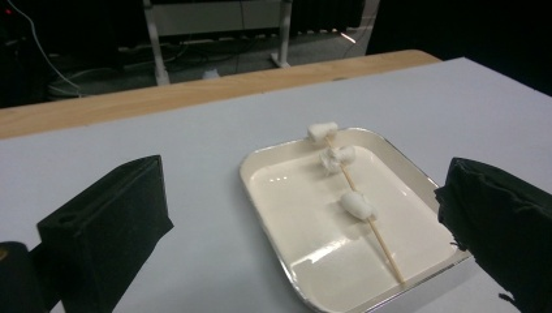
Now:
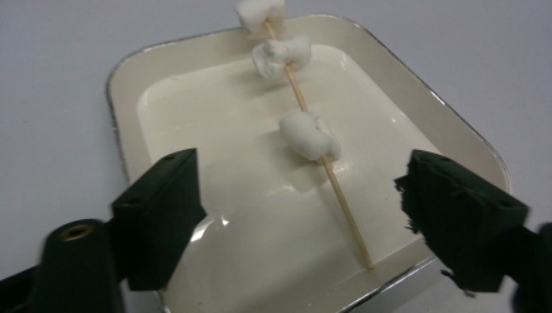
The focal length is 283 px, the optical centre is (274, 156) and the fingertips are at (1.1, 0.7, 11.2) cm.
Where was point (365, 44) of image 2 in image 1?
[385, 148]
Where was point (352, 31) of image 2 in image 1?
[376, 139]
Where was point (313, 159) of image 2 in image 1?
[363, 219]
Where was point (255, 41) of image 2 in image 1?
[317, 146]
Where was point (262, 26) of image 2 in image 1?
[323, 139]
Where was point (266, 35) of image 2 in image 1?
[324, 143]
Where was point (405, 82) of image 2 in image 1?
[412, 172]
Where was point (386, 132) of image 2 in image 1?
[402, 202]
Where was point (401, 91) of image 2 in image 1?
[410, 178]
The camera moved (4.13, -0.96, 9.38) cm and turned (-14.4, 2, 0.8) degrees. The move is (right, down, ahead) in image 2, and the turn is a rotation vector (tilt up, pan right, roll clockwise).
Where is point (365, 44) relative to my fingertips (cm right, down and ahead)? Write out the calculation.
Match in image 1: (385, 148)
Lens distortion: small
Corrected for the turn = (385, 148) rotated by (14.4, -2, -0.8) degrees = (377, 74)
Disparity in y = 74 - 44 = 30 px
Pixels from centre = 74 - 156 = -82 px
Depth = (focal length · move down - pixels from centre · move ahead) / disparity = (283 · (-0.96) - (-82) · 9.38) / 30 = (-271.68 - (-769.16)) / 30 = 497.48 / 30 = 16.6 cm
Right of the camera = (x - centre x) · depth / focal length = (365 - 274) · 16.6 / 283 = 5.3 cm
Down from the camera = (y - centre y) · depth / focal length = (44 - 156) · 16.6 / 283 = -6.6 cm
From the fingertips = (right, down, depth) - fingertips = (5.3, -6.6, 16.6) - (1.1, 0.7, 11.2) = (4.2, -7.3, 5.4) cm
Would closing now pinch that exact spot? no
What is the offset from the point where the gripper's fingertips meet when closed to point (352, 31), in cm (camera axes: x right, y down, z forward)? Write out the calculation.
Match in image 1: (376, 139)
Lens distortion: small
Corrected for the turn = (376, 139) rotated by (14.4, -2, -0.8) degrees = (369, 64)
Disparity in y = 64 - 31 = 33 px
Pixels from centre = 64 - 156 = -92 px
Depth = (focal length · move down - pixels from centre · move ahead) / disparity = (283 · (-0.96) - (-92) · 9.38) / 33 = (-271.68 - (-862.96)) / 33 = 591.28 / 33 = 17.9 cm
Right of the camera = (x - centre x) · depth / focal length = (352 - 274) · 17.9 / 283 = 4.9 cm
Down from the camera = (y - centre y) · depth / focal length = (31 - 156) · 17.9 / 283 = -7.9 cm
From the fingertips = (right, down, depth) - fingertips = (4.9, -7.9, 17.9) - (1.1, 0.7, 11.2) = (3.8, -8.6, 6.7) cm
Would closing now pinch that exact spot? no
